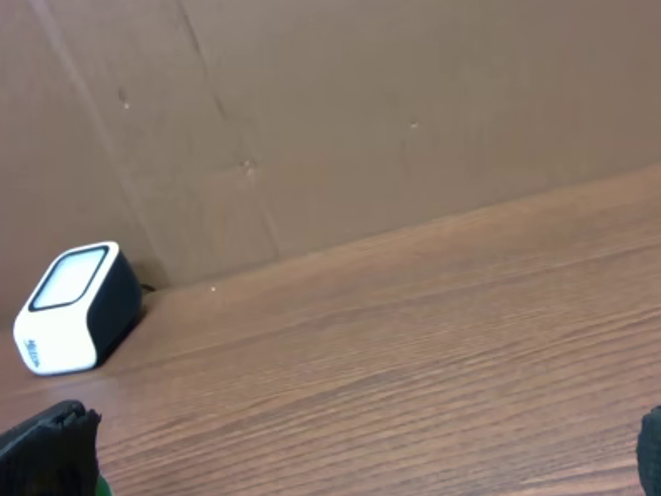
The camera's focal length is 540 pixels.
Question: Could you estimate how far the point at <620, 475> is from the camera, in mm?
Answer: roughly 269 millimeters

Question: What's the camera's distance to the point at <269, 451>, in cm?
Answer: roughly 37.5 centimeters

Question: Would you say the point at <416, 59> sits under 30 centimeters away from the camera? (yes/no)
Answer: no

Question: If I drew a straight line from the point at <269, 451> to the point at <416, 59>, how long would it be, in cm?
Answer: roughly 39.8 centimeters

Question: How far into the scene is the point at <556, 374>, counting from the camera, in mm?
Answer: roughly 344 millimeters

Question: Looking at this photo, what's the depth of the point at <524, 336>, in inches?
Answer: roughly 15.3 inches

